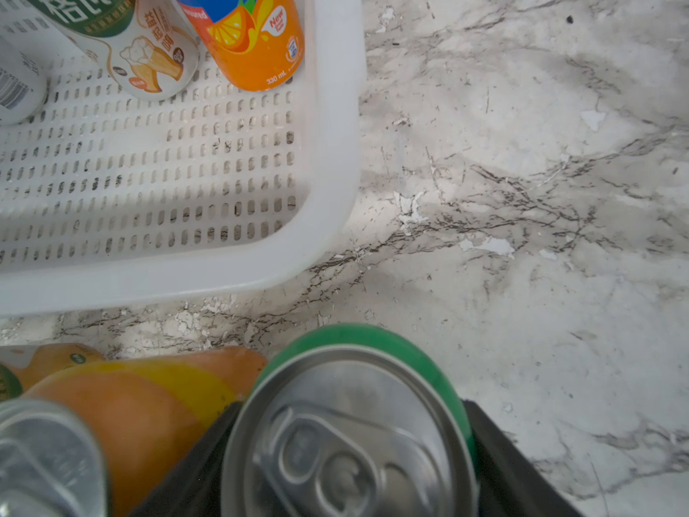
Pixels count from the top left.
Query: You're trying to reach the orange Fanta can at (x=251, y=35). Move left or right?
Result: left
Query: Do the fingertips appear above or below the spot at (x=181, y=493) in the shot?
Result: above
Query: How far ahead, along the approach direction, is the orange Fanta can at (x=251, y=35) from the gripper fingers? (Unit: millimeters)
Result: about 140mm
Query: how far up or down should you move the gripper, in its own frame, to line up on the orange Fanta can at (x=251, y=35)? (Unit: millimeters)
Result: 120mm up
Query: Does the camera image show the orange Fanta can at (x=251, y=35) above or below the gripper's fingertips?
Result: above
